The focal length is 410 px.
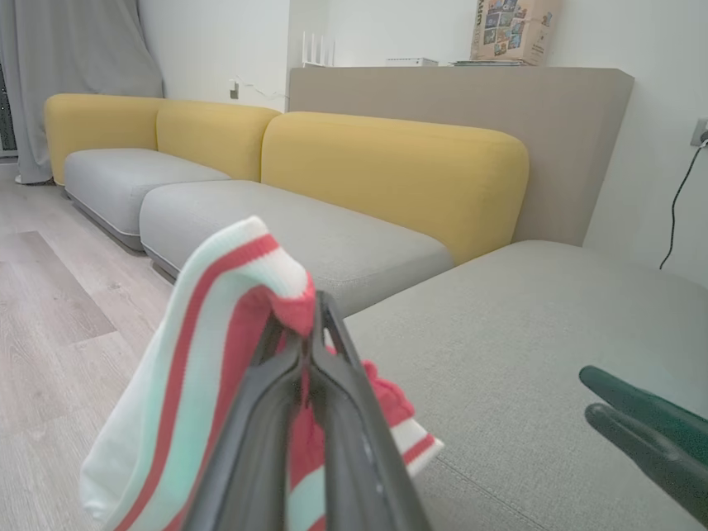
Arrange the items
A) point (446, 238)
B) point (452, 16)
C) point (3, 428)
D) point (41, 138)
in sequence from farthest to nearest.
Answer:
1. point (41, 138)
2. point (452, 16)
3. point (446, 238)
4. point (3, 428)

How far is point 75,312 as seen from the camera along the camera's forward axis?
126.3 cm

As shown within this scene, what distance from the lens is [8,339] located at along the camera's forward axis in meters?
1.078

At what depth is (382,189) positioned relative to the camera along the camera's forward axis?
1490mm

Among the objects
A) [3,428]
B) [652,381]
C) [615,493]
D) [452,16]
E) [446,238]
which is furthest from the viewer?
[452,16]

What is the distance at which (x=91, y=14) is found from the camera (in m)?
2.669

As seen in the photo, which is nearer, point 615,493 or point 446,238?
point 615,493

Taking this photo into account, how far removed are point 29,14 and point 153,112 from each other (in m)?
1.133

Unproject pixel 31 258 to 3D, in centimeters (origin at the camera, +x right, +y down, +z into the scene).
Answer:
(-137.1, -3.0, 158.1)

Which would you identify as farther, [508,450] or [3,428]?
[3,428]

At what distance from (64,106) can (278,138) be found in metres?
1.485

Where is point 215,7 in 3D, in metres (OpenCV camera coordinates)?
(-0.881, -1.650, 2.431)

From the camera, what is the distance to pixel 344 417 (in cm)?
7.5

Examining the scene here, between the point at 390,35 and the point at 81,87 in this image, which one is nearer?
the point at 390,35

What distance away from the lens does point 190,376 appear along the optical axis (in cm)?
10.6

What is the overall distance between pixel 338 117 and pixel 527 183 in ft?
2.546

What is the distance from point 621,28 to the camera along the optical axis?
1.393m

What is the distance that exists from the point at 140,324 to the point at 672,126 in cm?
183.6

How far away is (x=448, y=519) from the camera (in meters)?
0.464

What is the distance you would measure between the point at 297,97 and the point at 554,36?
1.193m

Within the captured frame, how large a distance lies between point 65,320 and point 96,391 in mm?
409

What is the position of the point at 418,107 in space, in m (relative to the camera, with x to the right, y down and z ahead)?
(0.256, -0.640, 1.647)

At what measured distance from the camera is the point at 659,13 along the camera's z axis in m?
1.320
